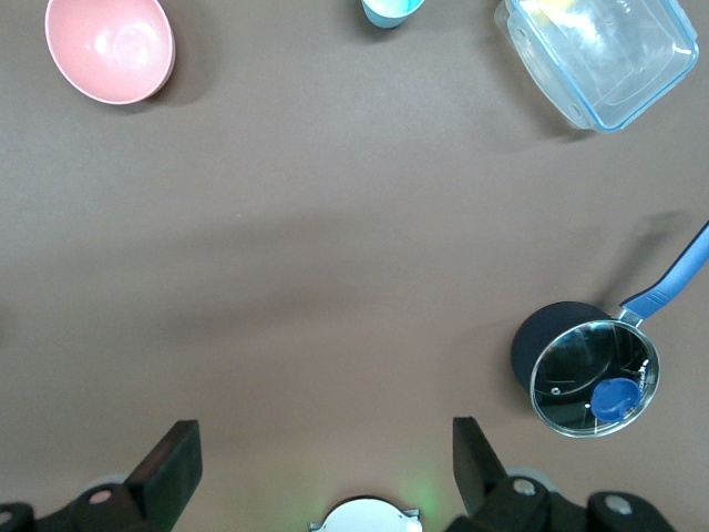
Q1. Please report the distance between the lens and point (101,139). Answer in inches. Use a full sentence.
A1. The camera is separated from point (101,139) by 21.5 in.

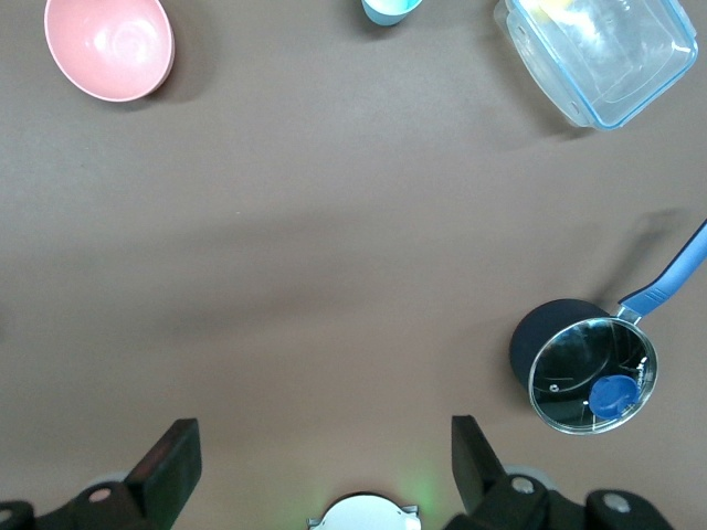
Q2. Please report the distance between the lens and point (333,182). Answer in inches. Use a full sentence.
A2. The camera is separated from point (333,182) by 22.2 in.

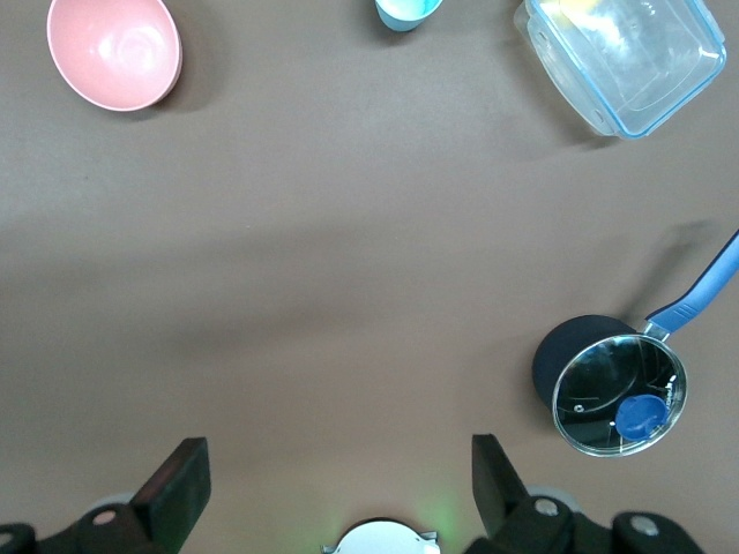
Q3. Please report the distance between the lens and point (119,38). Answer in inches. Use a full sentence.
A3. The camera is separated from point (119,38) by 19.8 in.

